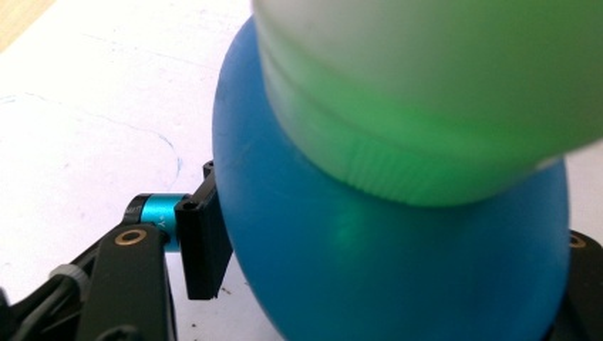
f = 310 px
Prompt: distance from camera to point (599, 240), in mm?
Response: 199 millimeters

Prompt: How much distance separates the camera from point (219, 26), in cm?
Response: 27.9 centimeters

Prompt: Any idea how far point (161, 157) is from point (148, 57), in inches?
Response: 4.0 inches

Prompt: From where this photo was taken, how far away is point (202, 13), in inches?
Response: 11.3 inches

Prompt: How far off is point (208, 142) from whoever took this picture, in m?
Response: 0.227 meters

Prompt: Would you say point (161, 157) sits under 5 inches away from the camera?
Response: no

